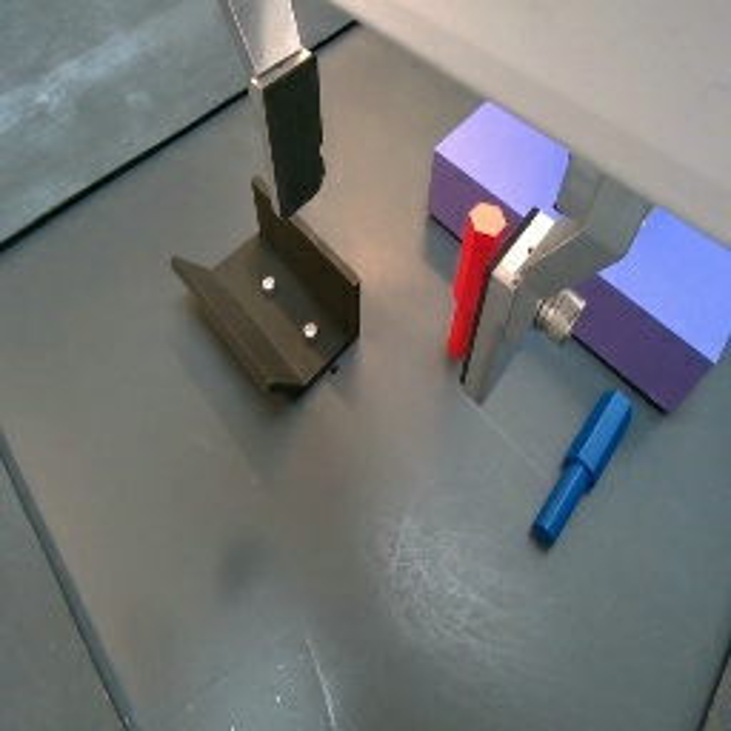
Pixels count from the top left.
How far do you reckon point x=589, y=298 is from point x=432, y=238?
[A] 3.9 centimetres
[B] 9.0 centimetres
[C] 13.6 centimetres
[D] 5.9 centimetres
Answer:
[C] 13.6 centimetres
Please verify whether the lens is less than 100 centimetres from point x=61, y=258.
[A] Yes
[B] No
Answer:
[A] Yes
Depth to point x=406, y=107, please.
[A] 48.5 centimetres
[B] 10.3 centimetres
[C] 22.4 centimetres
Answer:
[A] 48.5 centimetres
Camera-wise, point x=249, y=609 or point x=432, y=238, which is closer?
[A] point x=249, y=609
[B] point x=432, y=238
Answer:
[A] point x=249, y=609
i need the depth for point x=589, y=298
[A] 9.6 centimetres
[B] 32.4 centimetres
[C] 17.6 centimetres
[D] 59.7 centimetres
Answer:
[B] 32.4 centimetres
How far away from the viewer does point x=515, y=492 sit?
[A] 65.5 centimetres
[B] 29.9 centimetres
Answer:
[B] 29.9 centimetres
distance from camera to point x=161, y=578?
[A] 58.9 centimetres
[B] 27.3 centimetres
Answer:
[B] 27.3 centimetres
